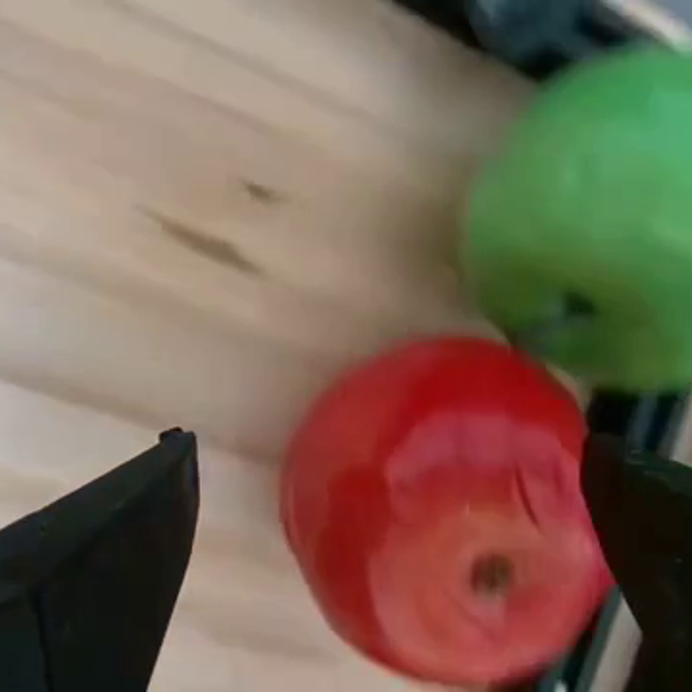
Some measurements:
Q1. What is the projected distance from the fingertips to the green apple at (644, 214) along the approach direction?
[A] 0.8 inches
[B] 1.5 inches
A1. B

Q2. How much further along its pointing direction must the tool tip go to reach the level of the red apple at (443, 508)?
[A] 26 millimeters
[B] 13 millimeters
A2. B

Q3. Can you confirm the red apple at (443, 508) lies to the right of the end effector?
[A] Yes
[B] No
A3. A

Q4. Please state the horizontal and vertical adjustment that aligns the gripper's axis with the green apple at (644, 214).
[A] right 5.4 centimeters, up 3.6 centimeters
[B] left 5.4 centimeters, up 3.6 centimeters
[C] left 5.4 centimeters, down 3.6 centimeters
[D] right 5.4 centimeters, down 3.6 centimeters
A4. A

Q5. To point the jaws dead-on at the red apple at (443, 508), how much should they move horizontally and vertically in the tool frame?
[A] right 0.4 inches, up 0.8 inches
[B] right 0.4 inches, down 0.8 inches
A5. B

